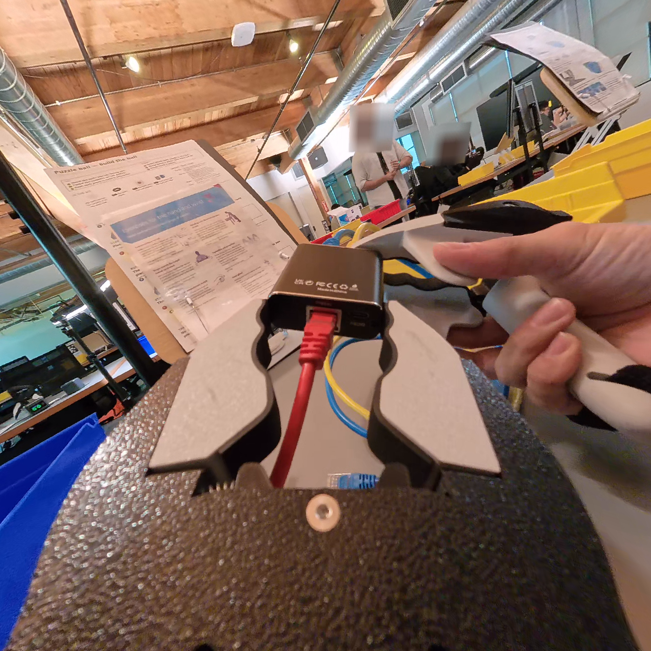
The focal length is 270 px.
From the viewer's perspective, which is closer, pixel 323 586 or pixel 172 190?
pixel 323 586

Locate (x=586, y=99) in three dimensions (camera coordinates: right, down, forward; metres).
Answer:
(0.764, -0.664, 0.801)

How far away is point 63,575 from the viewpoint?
0.045 m

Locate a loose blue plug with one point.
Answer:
[354,481]

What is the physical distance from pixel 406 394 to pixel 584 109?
4.002ft

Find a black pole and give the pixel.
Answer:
(70, 268)

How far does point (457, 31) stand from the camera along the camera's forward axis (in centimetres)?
450.1

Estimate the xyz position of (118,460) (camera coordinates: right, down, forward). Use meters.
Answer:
(-0.046, 0.030, 0.061)

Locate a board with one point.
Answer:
[176, 239]

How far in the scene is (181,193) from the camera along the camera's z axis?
0.527 metres

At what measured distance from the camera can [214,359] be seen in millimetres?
89

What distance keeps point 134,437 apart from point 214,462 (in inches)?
0.87

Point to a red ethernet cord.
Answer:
(304,384)

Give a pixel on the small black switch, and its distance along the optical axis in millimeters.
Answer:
(328,278), 133 millimeters

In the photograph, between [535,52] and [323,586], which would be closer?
[323,586]

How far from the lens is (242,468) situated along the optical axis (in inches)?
2.31

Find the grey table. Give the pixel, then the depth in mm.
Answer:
[338, 454], 245 mm

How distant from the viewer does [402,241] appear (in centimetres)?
16.0

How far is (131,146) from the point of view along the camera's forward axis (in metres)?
4.458

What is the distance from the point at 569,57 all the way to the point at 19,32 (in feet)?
12.062

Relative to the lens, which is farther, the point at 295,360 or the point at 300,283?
the point at 295,360

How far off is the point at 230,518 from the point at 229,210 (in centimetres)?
58.2

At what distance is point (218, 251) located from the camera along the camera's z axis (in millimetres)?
499
